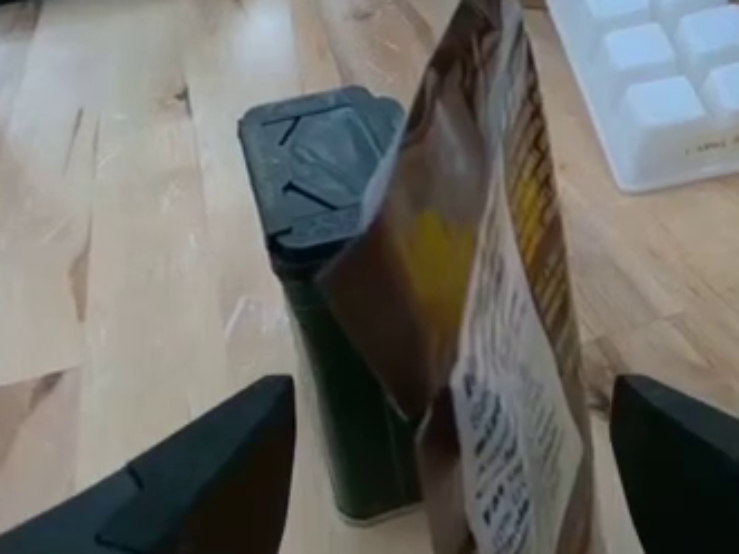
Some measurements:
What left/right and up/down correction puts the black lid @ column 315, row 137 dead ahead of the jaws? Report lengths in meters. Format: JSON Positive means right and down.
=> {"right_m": -0.026, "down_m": -0.033}
